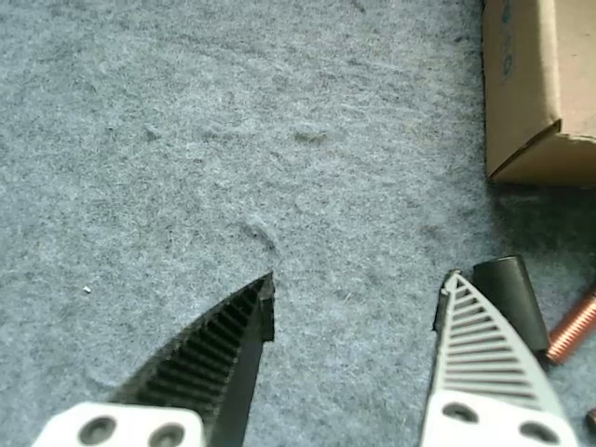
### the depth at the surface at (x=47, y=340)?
17.0 centimetres

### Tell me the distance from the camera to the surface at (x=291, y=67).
19.6 centimetres

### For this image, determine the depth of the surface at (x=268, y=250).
17.5 centimetres

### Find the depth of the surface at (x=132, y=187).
18.5 centimetres

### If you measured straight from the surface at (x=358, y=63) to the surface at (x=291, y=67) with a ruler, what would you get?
3.1 centimetres

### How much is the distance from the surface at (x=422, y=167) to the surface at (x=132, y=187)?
12.6 centimetres

